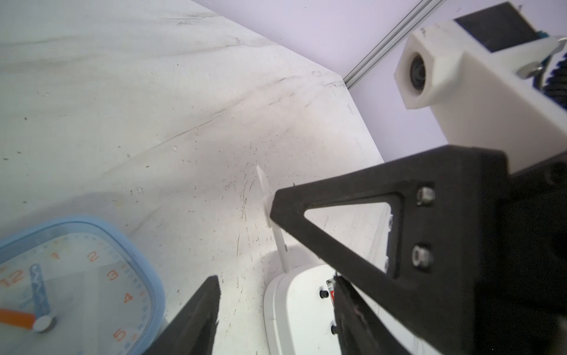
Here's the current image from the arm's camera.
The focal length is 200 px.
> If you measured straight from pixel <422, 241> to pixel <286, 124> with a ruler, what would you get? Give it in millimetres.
308 mm
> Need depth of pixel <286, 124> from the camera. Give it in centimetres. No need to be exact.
36 cm
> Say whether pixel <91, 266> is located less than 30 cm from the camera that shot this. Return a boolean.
true
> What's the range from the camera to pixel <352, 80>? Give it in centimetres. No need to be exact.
69 cm
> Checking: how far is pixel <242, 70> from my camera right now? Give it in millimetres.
344 mm
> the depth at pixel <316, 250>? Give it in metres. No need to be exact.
0.08 m
